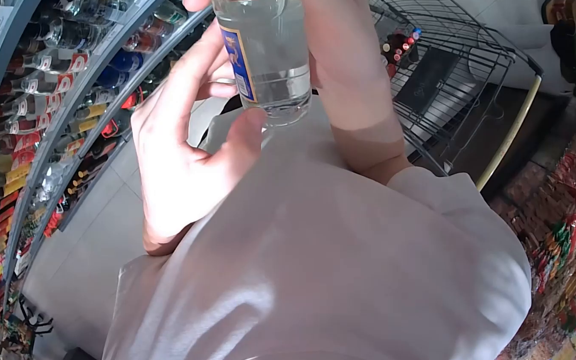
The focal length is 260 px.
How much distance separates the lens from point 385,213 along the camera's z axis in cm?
22.9

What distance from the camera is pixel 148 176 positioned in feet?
0.563

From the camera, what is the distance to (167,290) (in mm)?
226

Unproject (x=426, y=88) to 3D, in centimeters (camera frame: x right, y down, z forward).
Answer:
(47.1, -29.4, 75.1)

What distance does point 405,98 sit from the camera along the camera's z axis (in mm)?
820

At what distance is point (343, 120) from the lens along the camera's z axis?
0.845 feet

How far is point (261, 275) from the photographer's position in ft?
0.668

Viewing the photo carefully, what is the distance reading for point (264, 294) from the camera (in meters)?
0.191

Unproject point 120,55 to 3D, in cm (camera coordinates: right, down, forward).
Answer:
(-52.0, -38.5, 63.0)

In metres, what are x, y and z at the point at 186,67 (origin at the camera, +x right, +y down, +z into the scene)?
(-0.059, -0.066, 0.136)

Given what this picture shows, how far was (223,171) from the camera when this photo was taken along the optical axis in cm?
16.3

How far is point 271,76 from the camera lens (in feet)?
0.520
